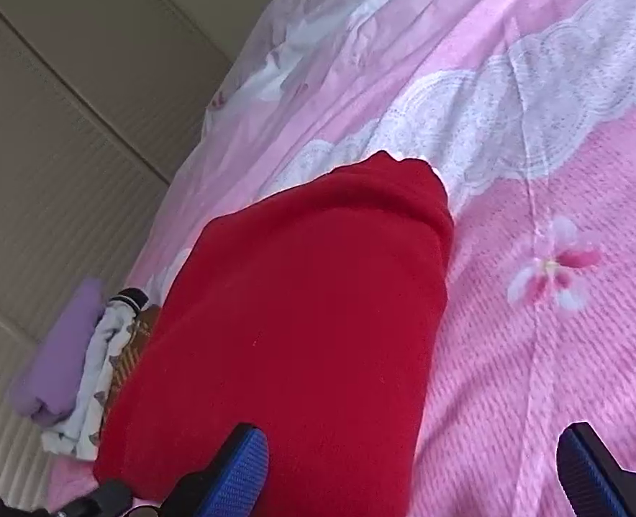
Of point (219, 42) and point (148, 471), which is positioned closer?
point (148, 471)

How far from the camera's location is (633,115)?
0.577 ft

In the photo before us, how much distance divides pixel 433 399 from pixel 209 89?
2.28 meters

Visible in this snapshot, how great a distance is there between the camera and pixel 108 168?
5.396 ft

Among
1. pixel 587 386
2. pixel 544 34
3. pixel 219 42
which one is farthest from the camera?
pixel 219 42

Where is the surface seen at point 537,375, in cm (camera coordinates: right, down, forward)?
(8.6, 4.6, 15.6)

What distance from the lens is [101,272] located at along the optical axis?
4.956 ft

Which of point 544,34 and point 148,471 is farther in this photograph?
point 544,34

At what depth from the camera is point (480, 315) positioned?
7.82 inches

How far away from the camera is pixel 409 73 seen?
1.196 ft

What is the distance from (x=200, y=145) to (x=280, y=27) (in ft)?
0.95

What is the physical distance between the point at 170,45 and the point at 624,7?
2.28 m

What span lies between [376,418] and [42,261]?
1.54 m

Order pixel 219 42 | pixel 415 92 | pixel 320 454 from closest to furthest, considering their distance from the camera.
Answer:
pixel 320 454, pixel 415 92, pixel 219 42

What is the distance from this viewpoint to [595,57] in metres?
0.21

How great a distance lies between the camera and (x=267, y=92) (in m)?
0.71

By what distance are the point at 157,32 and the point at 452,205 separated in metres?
2.28

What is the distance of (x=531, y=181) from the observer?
217 mm

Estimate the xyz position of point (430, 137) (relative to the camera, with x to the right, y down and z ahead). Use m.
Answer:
(0.079, -0.089, 0.309)

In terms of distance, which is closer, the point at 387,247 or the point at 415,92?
the point at 387,247

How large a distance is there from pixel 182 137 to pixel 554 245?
2007 millimetres

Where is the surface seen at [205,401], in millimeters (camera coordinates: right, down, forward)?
(-53, 62, 188)

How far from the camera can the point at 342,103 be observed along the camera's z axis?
0.46 metres
